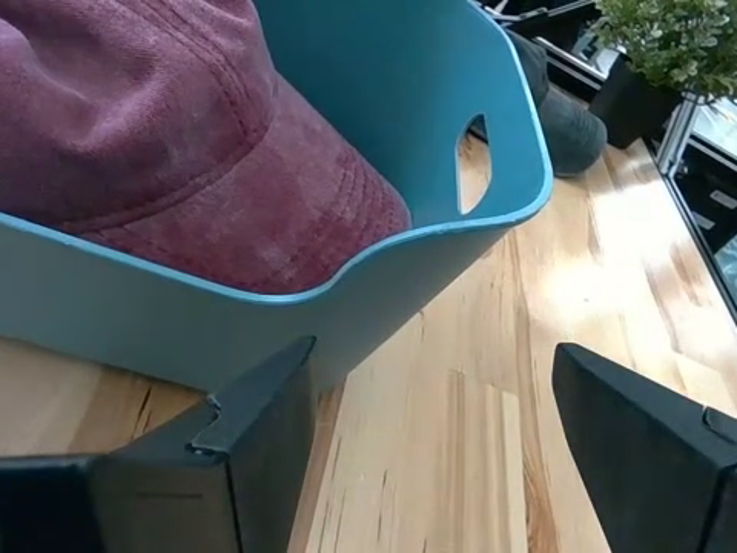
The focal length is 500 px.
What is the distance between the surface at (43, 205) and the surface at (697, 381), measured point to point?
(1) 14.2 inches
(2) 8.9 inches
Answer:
(1)
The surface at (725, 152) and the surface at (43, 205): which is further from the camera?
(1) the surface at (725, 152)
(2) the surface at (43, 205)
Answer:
(1)
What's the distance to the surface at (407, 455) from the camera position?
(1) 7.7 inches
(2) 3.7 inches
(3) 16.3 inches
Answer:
(1)
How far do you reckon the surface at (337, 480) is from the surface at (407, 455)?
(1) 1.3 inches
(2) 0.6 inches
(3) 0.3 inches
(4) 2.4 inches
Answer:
(1)
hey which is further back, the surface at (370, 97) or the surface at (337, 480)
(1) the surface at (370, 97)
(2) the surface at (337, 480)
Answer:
(1)
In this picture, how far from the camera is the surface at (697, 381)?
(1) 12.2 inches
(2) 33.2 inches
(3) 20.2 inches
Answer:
(1)
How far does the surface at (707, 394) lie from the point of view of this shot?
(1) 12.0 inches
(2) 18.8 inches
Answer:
(1)
